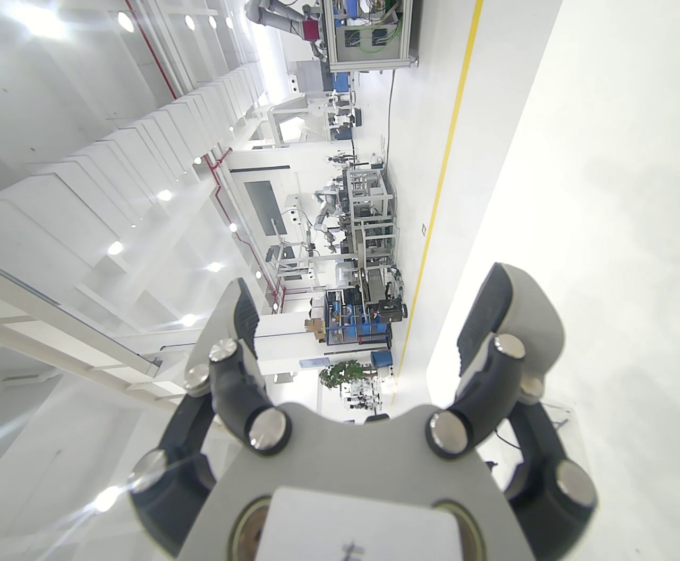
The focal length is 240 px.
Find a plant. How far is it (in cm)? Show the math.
Location: (348, 371)
Edge pixels: (320, 380), (362, 366)
Span in the image = sqrt((362 - 320)^2 + (380 - 366)^2) = 44 px
Physical span ≈ 115.2 cm
Depth = focal length * physical span / span in the image = 240 * 115.2 / 44 = 628.4 cm
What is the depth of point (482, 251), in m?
0.40
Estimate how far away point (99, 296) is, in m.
2.93
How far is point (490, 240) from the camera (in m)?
0.38
